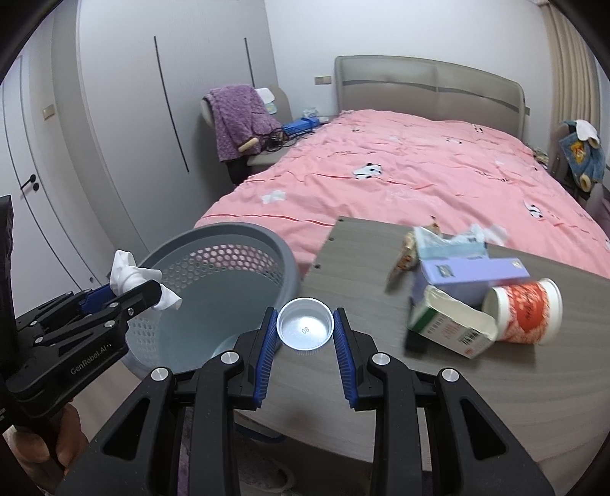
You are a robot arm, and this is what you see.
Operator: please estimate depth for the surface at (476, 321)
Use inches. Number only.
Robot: 6.4
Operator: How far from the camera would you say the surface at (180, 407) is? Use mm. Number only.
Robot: 61
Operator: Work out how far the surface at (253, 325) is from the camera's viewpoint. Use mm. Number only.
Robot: 471
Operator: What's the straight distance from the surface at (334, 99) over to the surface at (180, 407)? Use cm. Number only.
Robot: 255.2
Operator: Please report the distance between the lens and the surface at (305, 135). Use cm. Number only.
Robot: 148.2
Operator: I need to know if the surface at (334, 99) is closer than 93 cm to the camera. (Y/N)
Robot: N
